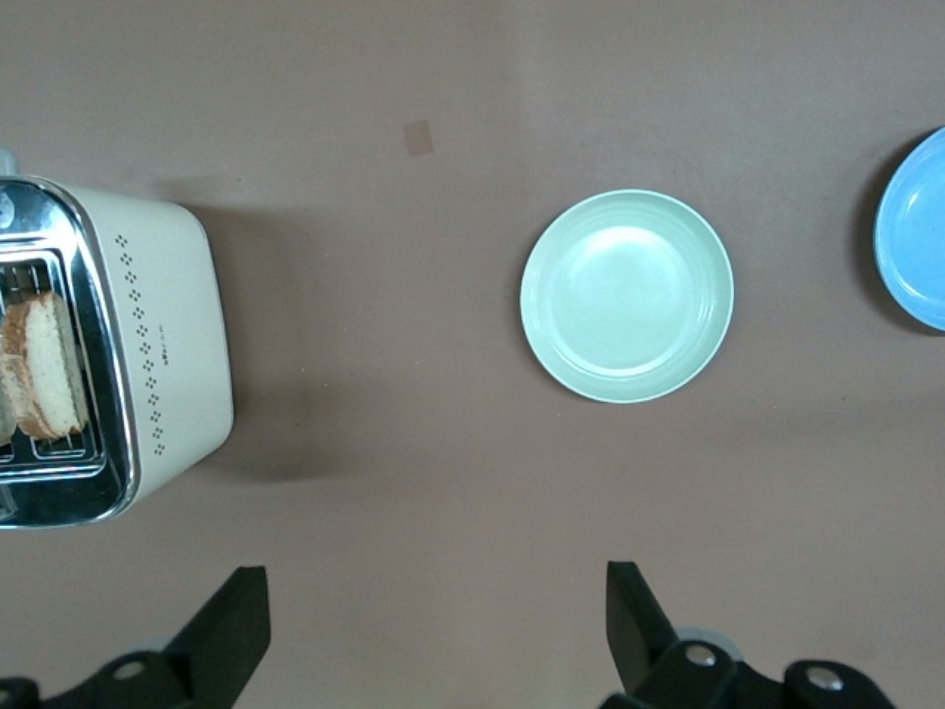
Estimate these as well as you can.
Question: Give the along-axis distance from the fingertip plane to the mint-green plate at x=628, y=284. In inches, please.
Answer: about 15.5 inches

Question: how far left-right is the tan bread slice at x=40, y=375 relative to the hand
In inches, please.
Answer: left: 11.1 inches

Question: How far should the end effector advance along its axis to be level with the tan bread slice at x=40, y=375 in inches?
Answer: about 8.6 inches

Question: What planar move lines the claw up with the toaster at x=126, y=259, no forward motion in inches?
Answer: left: 9.7 inches, then up: 4.5 inches

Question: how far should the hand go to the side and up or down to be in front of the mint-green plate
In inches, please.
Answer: right: 6.1 inches, then up: 4.0 inches

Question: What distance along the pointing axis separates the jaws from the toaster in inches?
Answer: about 10.2 inches

